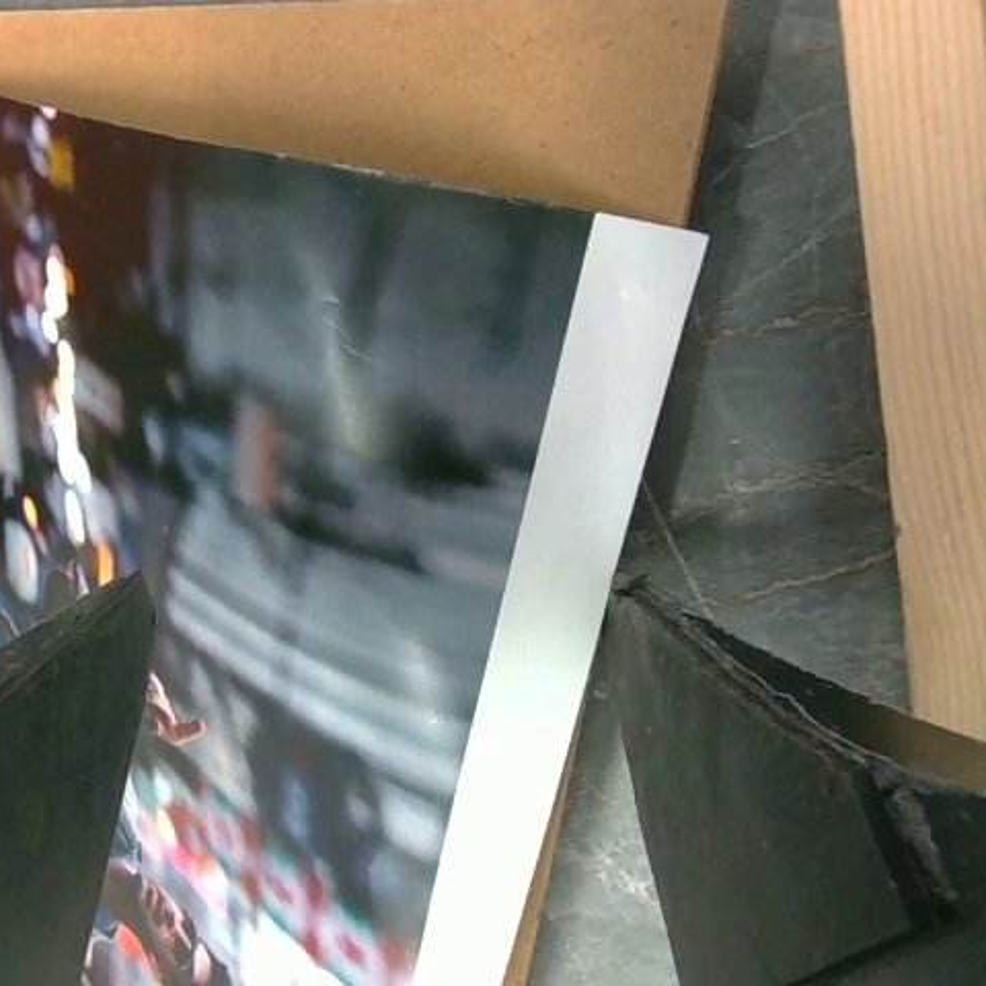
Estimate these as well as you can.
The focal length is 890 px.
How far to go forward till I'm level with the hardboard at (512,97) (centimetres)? Around 6.8 centimetres forward.
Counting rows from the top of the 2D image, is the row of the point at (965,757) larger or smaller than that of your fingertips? The row number is larger for the point at (965,757).
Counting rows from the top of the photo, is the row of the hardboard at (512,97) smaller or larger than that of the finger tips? The row number is smaller for the hardboard at (512,97).
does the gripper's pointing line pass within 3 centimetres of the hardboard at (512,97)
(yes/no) no
